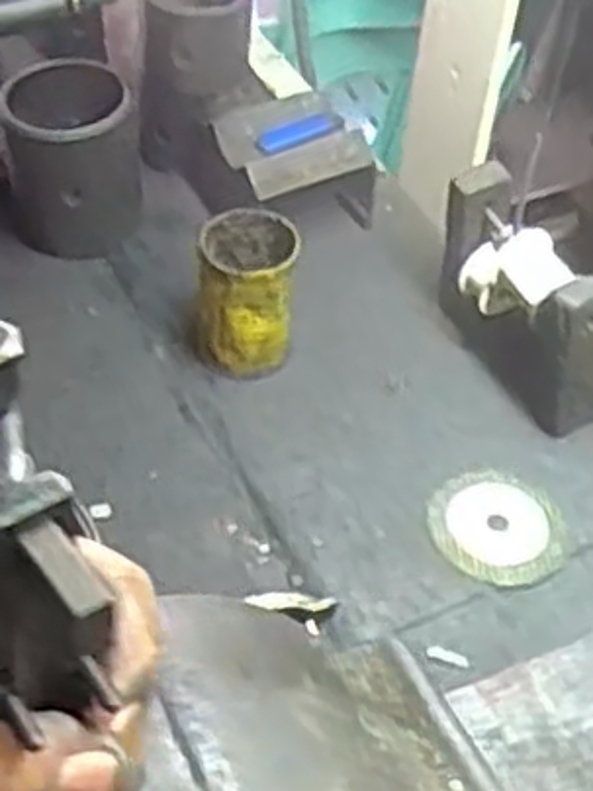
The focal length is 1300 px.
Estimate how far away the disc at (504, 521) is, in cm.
92.9
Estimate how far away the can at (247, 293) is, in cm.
101.4
